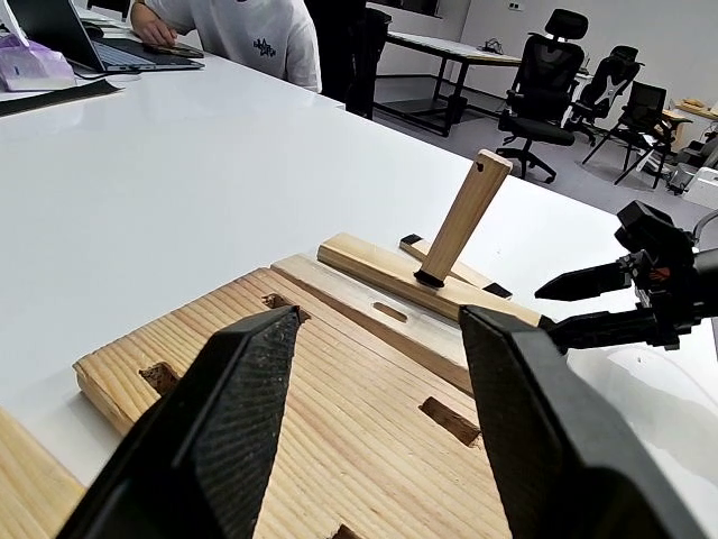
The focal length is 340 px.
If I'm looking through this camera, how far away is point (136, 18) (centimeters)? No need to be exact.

About 88 centimeters.

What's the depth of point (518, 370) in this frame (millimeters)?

About 63 millimeters.

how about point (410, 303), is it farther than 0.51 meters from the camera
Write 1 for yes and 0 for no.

0

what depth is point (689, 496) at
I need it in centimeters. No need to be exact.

About 22 centimeters.

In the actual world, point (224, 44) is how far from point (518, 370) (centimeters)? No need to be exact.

About 123 centimeters.

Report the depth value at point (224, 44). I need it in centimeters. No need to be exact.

About 96 centimeters.

